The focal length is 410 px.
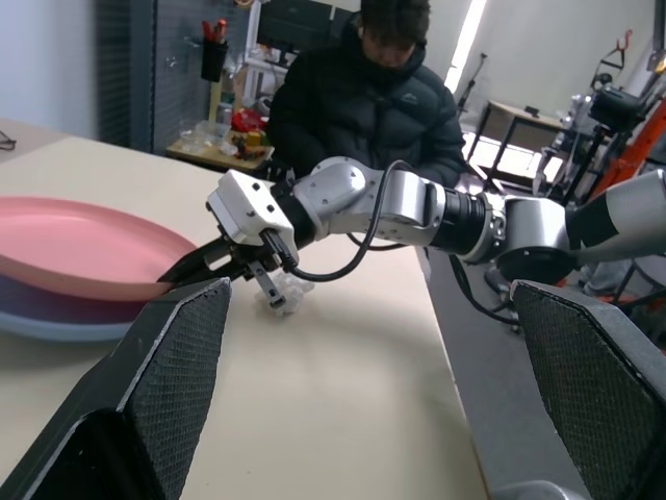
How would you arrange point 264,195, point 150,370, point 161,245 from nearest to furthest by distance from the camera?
point 150,370, point 264,195, point 161,245

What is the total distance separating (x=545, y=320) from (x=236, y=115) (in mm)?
1606

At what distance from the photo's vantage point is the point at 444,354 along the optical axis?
1.441 ft

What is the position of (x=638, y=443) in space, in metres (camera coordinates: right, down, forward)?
(0.046, 0.029, 0.061)

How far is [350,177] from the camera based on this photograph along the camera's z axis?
36.7cm

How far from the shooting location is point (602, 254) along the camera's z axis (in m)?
0.36

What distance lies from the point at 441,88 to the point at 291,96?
395 mm

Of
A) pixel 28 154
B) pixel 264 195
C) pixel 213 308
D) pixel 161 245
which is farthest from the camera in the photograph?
pixel 28 154

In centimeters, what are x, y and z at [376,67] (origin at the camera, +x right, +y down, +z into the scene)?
(9.6, -45.1, 98.8)

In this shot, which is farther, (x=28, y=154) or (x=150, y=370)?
(x=28, y=154)

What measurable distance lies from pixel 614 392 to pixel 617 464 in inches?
0.45

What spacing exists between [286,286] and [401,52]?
0.74 m

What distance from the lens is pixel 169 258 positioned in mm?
414

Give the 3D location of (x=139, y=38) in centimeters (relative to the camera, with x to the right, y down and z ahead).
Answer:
(-50.4, -54.9, 102.8)

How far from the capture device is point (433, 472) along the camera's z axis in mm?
308

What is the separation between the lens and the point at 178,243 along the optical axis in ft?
1.39

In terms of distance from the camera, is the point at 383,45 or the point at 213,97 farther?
the point at 213,97

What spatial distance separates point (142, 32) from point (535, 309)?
47.84 inches

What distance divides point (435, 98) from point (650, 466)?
109.8 centimetres

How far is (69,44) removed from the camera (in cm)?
98.4

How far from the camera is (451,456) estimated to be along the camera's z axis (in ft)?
1.06

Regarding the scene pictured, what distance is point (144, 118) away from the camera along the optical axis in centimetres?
116.3
